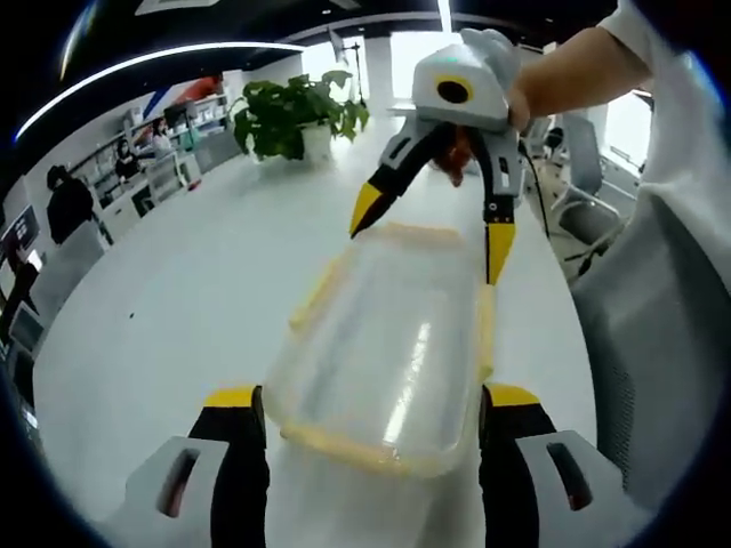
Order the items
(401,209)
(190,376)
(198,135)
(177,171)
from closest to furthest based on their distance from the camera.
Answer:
1. (190,376)
2. (401,209)
3. (177,171)
4. (198,135)

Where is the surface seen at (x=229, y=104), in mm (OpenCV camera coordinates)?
(-3160, -3777, 3677)

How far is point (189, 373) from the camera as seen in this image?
178mm

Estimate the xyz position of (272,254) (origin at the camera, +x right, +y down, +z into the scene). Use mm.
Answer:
(-136, -29, 313)

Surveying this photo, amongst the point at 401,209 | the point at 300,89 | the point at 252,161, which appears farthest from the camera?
the point at 252,161

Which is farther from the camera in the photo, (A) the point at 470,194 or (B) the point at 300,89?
(B) the point at 300,89

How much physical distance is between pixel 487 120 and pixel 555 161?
4435 millimetres

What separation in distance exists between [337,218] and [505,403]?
0.341 meters

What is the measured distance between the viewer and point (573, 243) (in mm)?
1434

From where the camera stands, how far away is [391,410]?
0.142 meters

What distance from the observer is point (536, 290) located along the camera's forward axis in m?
0.234

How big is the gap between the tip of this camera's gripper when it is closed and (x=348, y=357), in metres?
0.049

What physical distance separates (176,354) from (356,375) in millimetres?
209

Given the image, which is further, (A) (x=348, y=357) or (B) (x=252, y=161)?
(B) (x=252, y=161)

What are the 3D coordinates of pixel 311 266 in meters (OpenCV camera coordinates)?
(-0.073, -0.010, 0.288)

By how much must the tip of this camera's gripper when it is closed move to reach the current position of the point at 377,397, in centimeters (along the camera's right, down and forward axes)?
(0.6, 3.2, 2.4)

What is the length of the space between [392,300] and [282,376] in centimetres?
10.9

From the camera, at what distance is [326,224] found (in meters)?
0.360

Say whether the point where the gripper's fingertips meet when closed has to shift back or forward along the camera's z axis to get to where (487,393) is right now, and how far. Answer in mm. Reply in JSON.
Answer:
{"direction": "back", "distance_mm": 34}

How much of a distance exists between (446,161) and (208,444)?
259 mm

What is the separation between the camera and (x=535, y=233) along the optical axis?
31.8 centimetres

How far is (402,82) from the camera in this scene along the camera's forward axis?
387.8cm

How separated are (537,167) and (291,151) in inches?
148.63

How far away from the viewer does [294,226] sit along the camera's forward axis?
36.2cm

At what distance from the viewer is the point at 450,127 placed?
6.87 inches

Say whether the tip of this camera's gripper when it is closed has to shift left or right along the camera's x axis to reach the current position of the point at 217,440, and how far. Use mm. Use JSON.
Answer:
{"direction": "left", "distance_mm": 48}

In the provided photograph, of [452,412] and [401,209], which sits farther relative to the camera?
[401,209]
